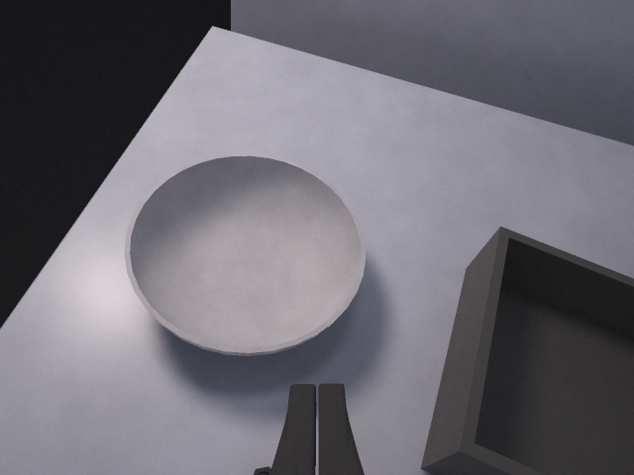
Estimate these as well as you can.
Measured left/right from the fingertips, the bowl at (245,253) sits 0.052 meters to the left.
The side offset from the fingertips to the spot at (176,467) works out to 0.077 meters to the left.
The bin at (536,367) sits 0.250 meters from the gripper's fingertips.
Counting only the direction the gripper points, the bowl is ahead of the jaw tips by 0.211 meters.
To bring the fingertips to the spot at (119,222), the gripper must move 0.142 meters to the left, 0.005 meters up and 0.219 meters forward.
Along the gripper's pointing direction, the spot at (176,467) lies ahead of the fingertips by 0.111 meters.
